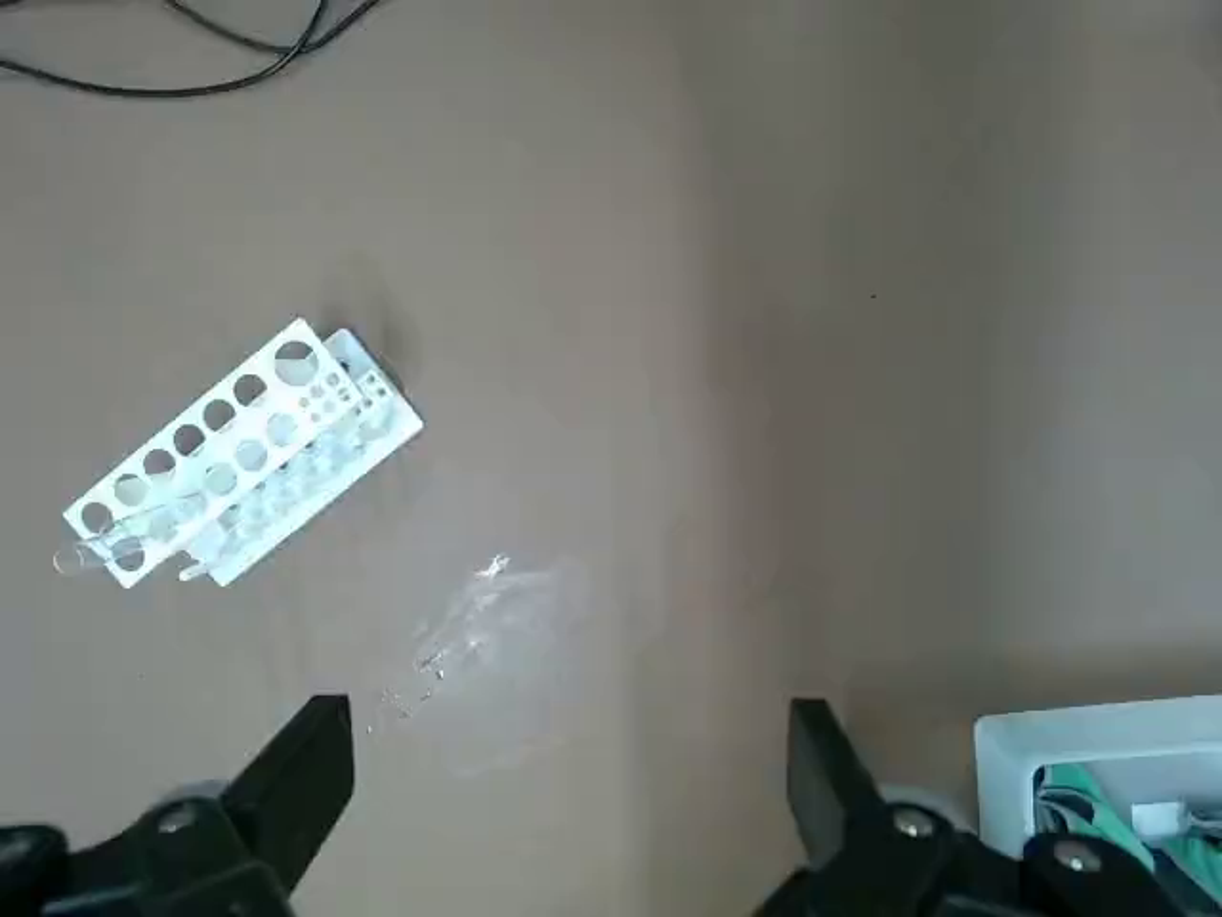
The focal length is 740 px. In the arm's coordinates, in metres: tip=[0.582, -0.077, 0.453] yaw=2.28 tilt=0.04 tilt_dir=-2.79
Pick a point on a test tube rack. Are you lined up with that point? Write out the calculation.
Test tube rack: at (235, 459)
Where the gripper would land: (605, 483)
Error right in the picture ≈ -0.251 m
Error up in the picture ≈ 0.028 m
Picture right, in the arm's axes = (cos(yaw), sin(yaw)) = (cos(2.28), sin(2.28)) = (-0.651, 0.759)
Picture up, in the arm's axes = (-sin(yaw), cos(yaw)) = (-0.759, -0.651)
Move = error right × picture right + error up × picture up = -0.251 × (-0.651, 0.759) + 0.028 × (-0.759, -0.651) = (0.142, -0.209) m
Goal = tip + move = (0.582, -0.077) + (0.142, -0.209) = (0.724, -0.286) m
Distance to move = √(0.142² + (-0.209)²) = 0.253 m
Lined up (within 0.02 m)? 0.253 ≥ 0.02, so no
